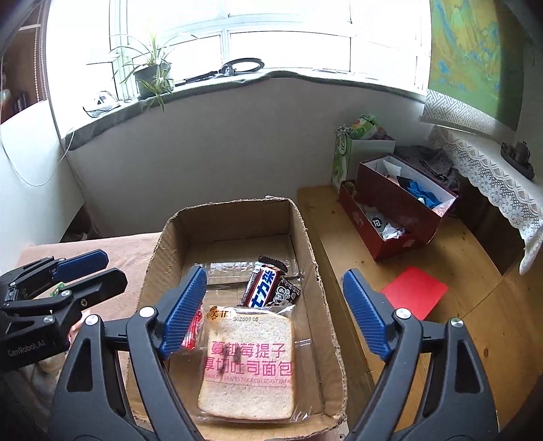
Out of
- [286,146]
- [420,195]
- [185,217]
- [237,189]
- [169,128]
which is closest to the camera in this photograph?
[185,217]

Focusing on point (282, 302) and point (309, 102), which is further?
point (309, 102)

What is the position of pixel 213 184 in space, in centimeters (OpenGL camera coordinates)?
(-21.8, 13.4, -76.2)

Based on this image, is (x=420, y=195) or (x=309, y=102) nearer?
(x=420, y=195)

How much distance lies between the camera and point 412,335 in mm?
57

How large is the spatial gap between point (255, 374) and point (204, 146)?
0.68 m

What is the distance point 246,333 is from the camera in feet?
0.53

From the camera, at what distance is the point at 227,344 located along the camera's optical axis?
15.5cm

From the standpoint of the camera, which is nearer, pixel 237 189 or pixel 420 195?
pixel 420 195

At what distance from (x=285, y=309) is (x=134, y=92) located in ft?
5.18

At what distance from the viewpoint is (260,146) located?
697 mm

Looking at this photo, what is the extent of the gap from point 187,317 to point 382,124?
34.72 inches

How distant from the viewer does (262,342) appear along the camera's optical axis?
0.15 m

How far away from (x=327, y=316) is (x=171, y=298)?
122mm

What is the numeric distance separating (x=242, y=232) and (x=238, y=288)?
8.6 centimetres

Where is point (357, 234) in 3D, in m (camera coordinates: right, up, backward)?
(0.274, -0.046, -0.634)

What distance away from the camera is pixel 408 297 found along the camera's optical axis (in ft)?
1.36

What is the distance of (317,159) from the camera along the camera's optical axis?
768 mm

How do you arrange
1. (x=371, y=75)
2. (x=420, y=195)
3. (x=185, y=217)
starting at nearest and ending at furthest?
1. (x=185, y=217)
2. (x=420, y=195)
3. (x=371, y=75)

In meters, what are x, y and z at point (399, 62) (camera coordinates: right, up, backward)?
(1.026, 1.263, -1.084)

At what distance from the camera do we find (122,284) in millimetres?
115

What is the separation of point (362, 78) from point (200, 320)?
35.82 inches

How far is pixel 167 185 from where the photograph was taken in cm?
72.2
